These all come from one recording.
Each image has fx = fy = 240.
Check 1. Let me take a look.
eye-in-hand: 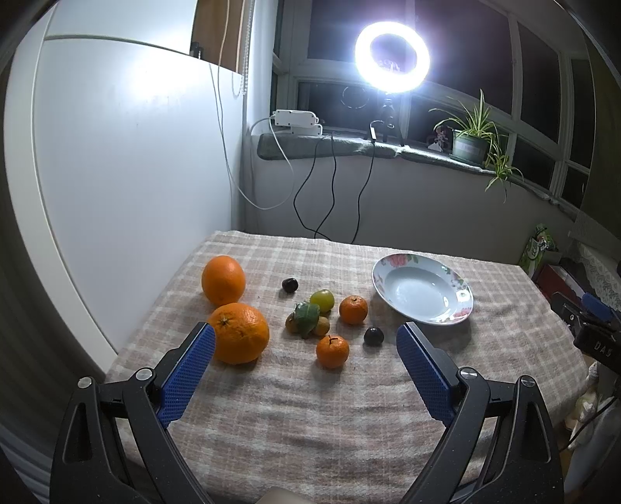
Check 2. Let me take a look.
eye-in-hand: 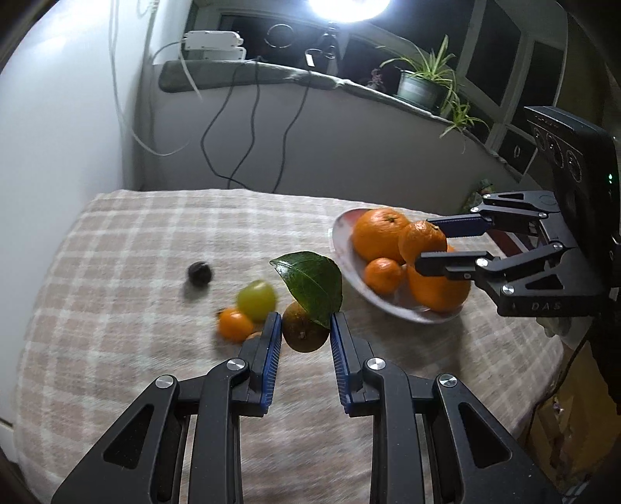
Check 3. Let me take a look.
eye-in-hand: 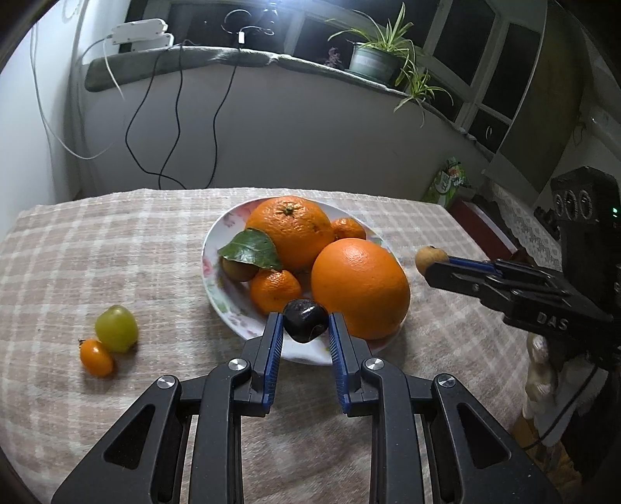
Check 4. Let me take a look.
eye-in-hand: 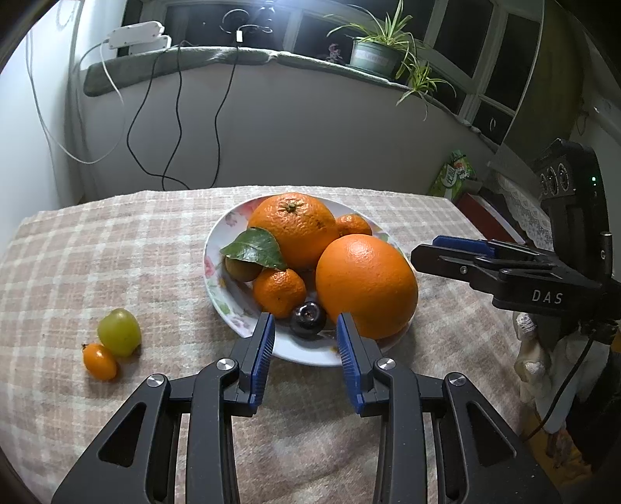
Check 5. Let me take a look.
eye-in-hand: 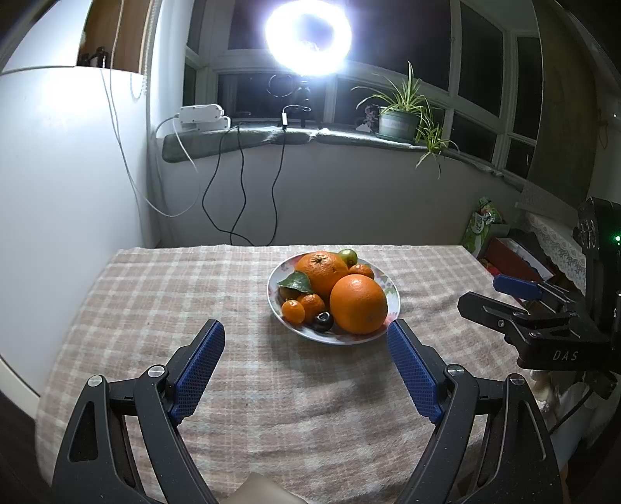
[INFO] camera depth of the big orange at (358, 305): 0.237 m
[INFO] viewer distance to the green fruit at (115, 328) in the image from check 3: 0.116 m
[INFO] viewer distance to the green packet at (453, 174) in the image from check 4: 0.743 m
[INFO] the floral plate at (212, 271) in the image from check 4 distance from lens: 0.159 m
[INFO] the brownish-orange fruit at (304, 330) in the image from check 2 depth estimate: 0.110 m
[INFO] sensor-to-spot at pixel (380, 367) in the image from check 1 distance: 0.250 m
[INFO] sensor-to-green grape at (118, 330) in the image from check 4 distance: 0.117 m
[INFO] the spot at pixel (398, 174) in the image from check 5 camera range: 0.692 m
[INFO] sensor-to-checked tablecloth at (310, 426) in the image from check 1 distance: 0.189 m
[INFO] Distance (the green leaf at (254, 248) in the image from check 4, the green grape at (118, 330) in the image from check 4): 0.113 m
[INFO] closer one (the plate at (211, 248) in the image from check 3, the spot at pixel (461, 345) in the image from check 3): The plate at (211, 248) in the image from check 3
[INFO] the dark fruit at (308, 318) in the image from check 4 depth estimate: 0.146 m
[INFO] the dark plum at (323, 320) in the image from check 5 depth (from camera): 0.260 m
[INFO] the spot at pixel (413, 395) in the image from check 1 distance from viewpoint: 0.215 m
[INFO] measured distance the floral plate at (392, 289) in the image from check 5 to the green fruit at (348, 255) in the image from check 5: 0.082 m
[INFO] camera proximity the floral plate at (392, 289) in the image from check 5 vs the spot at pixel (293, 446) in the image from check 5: The spot at pixel (293, 446) in the image from check 5
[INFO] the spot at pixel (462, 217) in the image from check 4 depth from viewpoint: 0.409 m
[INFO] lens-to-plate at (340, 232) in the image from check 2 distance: 0.262 m
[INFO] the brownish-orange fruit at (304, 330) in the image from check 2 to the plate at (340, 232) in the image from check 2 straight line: 0.169 m
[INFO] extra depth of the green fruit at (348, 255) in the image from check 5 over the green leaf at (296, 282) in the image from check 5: 0.054 m
